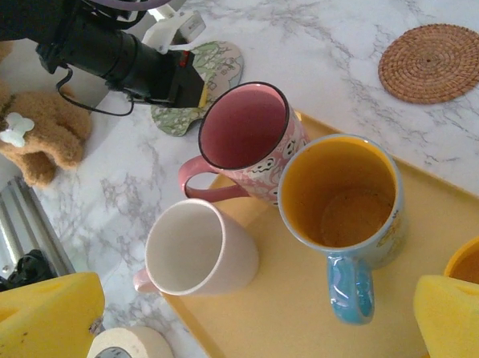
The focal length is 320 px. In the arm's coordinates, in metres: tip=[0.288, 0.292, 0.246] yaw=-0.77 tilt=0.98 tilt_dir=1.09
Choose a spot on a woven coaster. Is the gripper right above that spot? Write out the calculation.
Woven coaster: at (436, 62)
Where the gripper would land: (342, 315)
Offset right in the picture ≈ 0.118 m
Offset up in the picture ≈ 0.254 m
Picture right, in the arm's axes = (cos(yaw), sin(yaw)) = (cos(-0.77), sin(-0.77)) = (0.718, -0.696)
Picture up, in the arm's axes = (-sin(yaw), cos(yaw)) = (0.696, 0.718)
Move = offset right · picture right + offset up · picture up = 0.118 · (0.718, -0.696) + 0.254 · (0.696, 0.718) = (0.262, 0.100) m
Goal = tip + move = (0.288, 0.292) + (0.262, 0.100) = (0.550, 0.392) m
Distance to move = √(0.262² + 0.100²) = 0.280 m
Lined up (within 0.02 m)? 0.280 ≥ 0.02, so no
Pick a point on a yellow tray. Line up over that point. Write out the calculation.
Yellow tray: at (281, 317)
Where the gripper would land: (342, 315)
Offset right in the picture ≈ -0.076 m
Offset up in the picture ≈ 0.005 m
Picture right, in the arm's axes = (cos(yaw), sin(yaw)) = (cos(-0.77), sin(-0.77)) = (0.718, -0.696)
Picture up, in the arm's axes = (-sin(yaw), cos(yaw)) = (0.696, 0.718)
Move = offset right · picture right + offset up · picture up = -0.076 · (0.718, -0.696) + 0.005 · (0.696, 0.718) = (-0.051, 0.056) m
Goal = tip + move = (0.288, 0.292) + (-0.051, 0.056) = (0.237, 0.348) m
Distance to move = √((-0.051)² + 0.056²) = 0.076 m
Lined up to begin with (within 0.02 m)? 0.076 ≥ 0.02, so no
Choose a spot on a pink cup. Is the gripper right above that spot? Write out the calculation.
Pink cup: at (252, 131)
Where the gripper would land: (342, 315)
Offset right in the picture ≈ -0.070 m
Offset up in the picture ≈ 0.168 m
Picture right, in the arm's axes = (cos(yaw), sin(yaw)) = (cos(-0.77), sin(-0.77)) = (0.718, -0.696)
Picture up, in the arm's axes = (-sin(yaw), cos(yaw)) = (0.696, 0.718)
Move = offset right · picture right + offset up · picture up = -0.070 · (0.718, -0.696) + 0.168 · (0.696, 0.718) = (0.067, 0.169) m
Goal = tip + move = (0.288, 0.292) + (0.067, 0.169) = (0.355, 0.461) m
Distance to move = √(0.067² + 0.169²) = 0.182 m
Lined up (within 0.02 m)? 0.182 ≥ 0.02, so no
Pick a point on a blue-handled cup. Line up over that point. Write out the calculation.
Blue-handled cup: at (341, 198)
Where the gripper would land: (342, 315)
Offset right in the picture ≈ -0.002 m
Offset up in the picture ≈ 0.112 m
Picture right, in the arm's axes = (cos(yaw), sin(yaw)) = (cos(-0.77), sin(-0.77)) = (0.718, -0.696)
Picture up, in the arm's axes = (-sin(yaw), cos(yaw)) = (0.696, 0.718)
Move = offset right · picture right + offset up · picture up = -0.002 · (0.718, -0.696) + 0.112 · (0.696, 0.718) = (0.077, 0.082) m
Goal = tip + move = (0.288, 0.292) + (0.077, 0.082) = (0.365, 0.374) m
Distance to move = √(0.077² + 0.082²) = 0.112 m
Lined up to begin with (within 0.02 m)? 0.112 ≥ 0.02, so no
